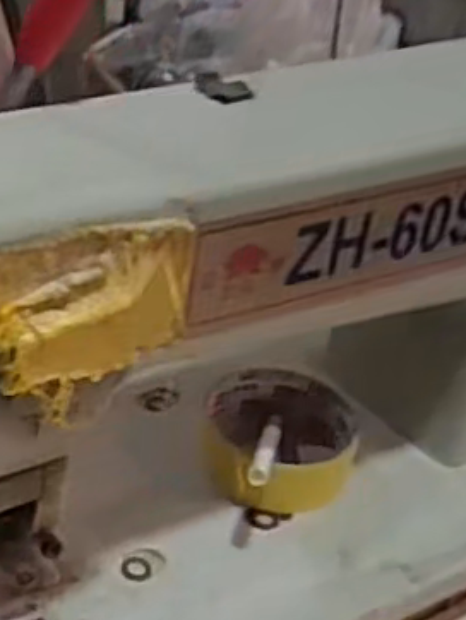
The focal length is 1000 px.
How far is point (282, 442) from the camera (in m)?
0.514
